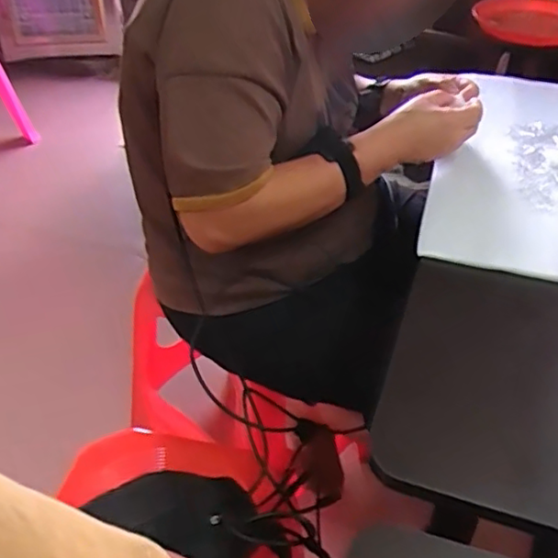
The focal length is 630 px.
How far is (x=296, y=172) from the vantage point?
0.68 metres

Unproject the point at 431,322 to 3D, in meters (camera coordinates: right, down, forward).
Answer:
(0.139, 0.039, 0.568)

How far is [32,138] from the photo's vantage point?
7.153ft

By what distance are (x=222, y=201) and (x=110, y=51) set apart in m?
2.21

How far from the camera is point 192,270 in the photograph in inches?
31.40

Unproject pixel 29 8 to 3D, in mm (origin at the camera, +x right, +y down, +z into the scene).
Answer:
(-941, -1021, 2351)

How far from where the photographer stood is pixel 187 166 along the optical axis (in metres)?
0.64

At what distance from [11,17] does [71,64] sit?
0.883 ft

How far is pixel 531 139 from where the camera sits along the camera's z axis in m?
0.83

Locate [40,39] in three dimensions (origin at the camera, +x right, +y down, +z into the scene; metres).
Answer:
(-0.933, -0.940, 2.444)

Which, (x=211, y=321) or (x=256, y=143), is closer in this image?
(x=256, y=143)

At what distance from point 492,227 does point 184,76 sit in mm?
360

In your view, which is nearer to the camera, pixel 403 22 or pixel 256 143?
pixel 256 143

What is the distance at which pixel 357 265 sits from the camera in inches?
33.56

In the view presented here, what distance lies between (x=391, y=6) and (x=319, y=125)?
0.932 feet

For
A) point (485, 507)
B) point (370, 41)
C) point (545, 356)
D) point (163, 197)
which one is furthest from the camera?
point (370, 41)

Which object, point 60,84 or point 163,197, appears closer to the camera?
point 163,197

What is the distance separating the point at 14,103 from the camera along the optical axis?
1969 mm

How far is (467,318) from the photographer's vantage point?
0.57 meters

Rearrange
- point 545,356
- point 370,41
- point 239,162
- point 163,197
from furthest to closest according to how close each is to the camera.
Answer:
point 370,41 → point 163,197 → point 239,162 → point 545,356

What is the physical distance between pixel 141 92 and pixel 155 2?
0.10 metres

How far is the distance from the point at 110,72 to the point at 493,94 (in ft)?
6.54

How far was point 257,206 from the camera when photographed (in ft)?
2.18
